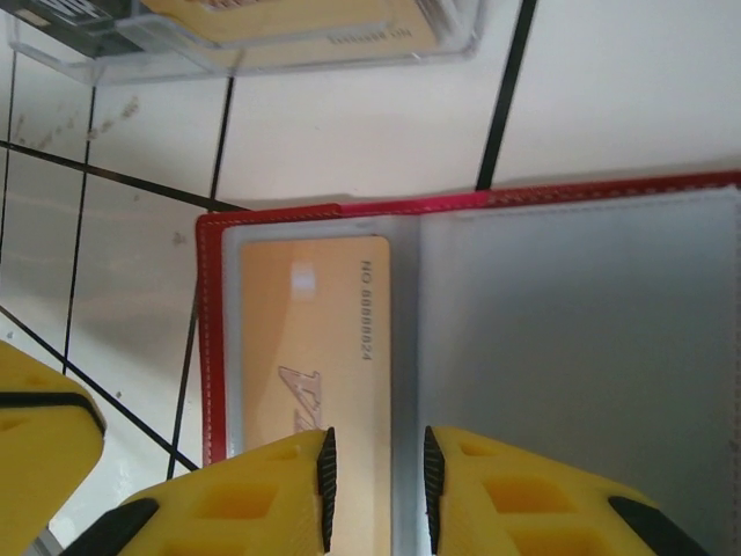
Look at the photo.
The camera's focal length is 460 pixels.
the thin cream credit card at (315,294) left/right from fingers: 17 millimeters to the left
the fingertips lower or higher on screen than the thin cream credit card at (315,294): Lower
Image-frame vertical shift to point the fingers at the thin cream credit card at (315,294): Up
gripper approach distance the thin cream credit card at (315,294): 40 millimeters
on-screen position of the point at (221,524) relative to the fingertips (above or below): Below
